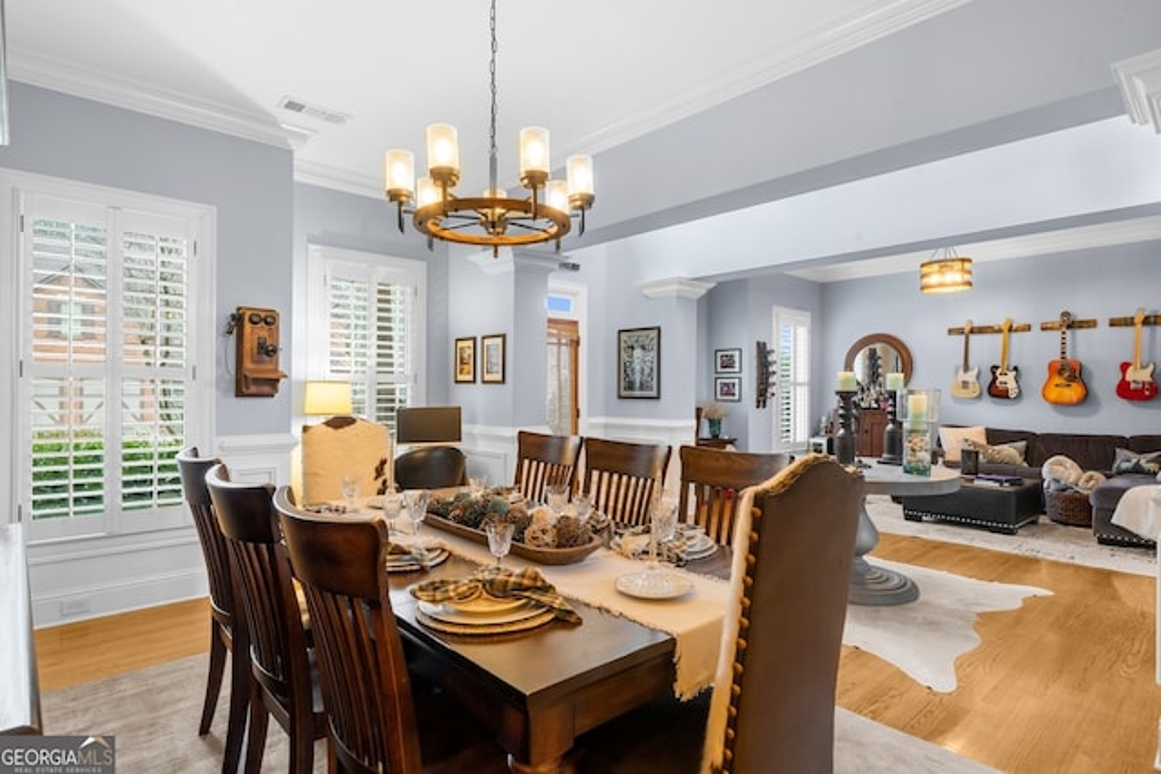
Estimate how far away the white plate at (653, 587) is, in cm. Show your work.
Endpoints: (614, 584), (692, 584)
Physical size: about 19.2 cm
Size in the image = 692 - 614 = 78 px
Focal length: about 640 px
Depth = focal length * physical size / size in the image = 640 * 19.2 / 78 = 157.5 cm
